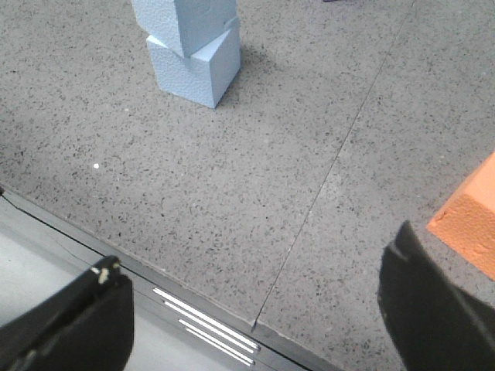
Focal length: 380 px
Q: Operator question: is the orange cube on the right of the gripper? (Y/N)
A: Y
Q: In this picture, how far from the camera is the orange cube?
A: 26.6 centimeters
